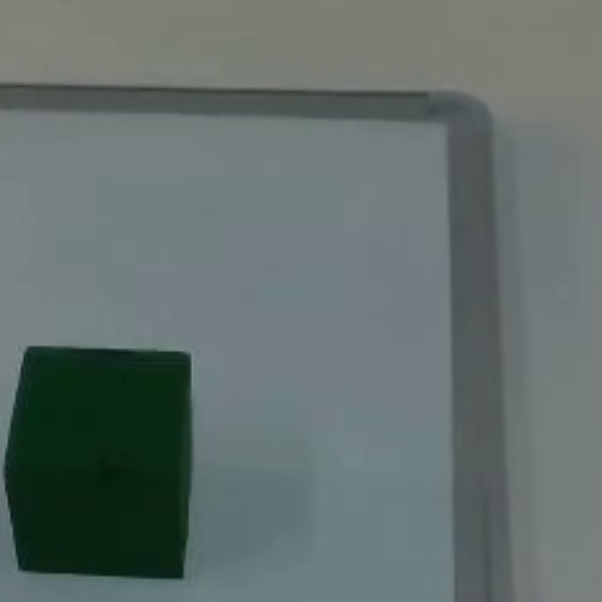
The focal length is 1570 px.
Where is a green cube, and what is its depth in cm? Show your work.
Position in the image: (102, 417)
Edges: (94, 575), (102, 350)
Apparent size = √((102 − 94)² + (575 − 350)²) = 225 px
Actual size ≈ 6.6 cm
Depth = focal length × actual size / apparent size = 1570 × 6.6 / 225 = 46.1 cm
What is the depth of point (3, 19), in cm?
66.2
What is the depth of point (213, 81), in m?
0.628
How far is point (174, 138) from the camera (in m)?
0.597
